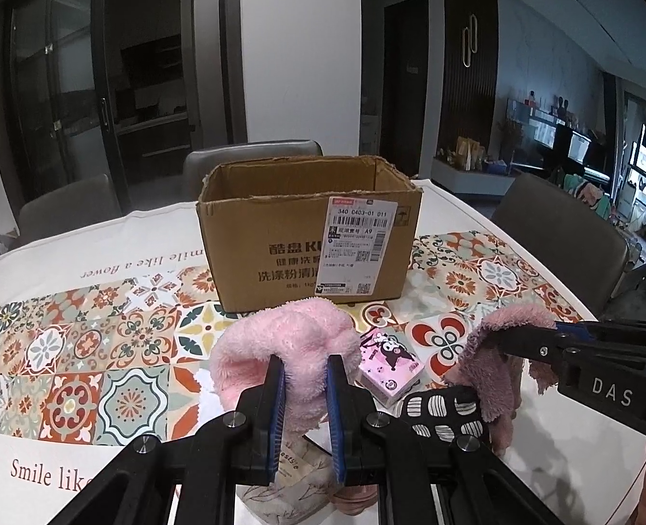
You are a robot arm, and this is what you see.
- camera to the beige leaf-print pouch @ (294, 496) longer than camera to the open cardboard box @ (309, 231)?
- No.
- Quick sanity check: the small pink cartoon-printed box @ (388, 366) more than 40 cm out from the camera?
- No.
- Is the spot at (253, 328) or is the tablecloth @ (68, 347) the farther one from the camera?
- The tablecloth @ (68, 347).
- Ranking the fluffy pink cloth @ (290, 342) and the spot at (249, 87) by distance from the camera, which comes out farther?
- The spot at (249, 87).
